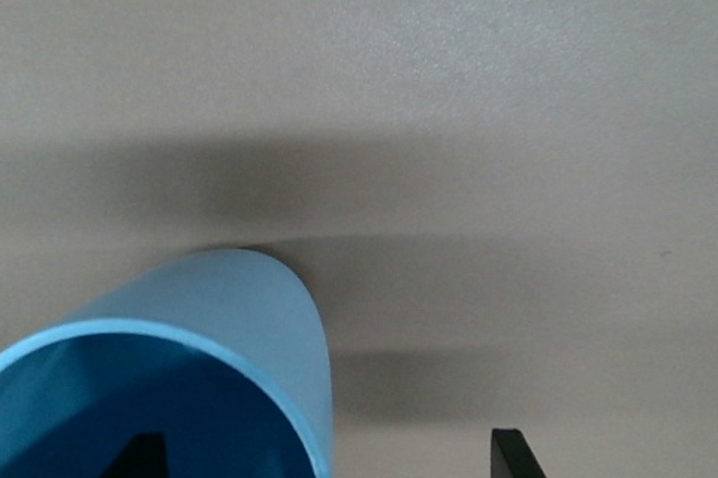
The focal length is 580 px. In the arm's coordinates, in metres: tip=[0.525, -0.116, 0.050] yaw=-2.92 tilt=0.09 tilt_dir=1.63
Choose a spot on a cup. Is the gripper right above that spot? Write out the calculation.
Cup: at (32, 436)
Where the gripper would land: (329, 444)
Gap right in the picture ≈ -0.073 m
Gap up in the picture ≈ 0.013 m
Picture right, in the arm's axes = (cos(yaw), sin(yaw)) = (cos(-2.92), sin(-2.92)) = (-0.976, -0.220)
Picture up, in the arm's axes = (-sin(yaw), cos(yaw)) = (0.220, -0.976)
Move = gap right × picture right + gap up × picture up = -0.073 × (-0.976, -0.220) + 0.013 × (0.220, -0.976) = (0.074, 0.003) m
Goal = tip + move = (0.525, -0.116) + (0.074, 0.003) = (0.599, -0.113) m
Length of the move = √(0.074² + 0.003²) = 0.074 m
Lined up (within 0.02 m)? 0.074 ≥ 0.02, so no
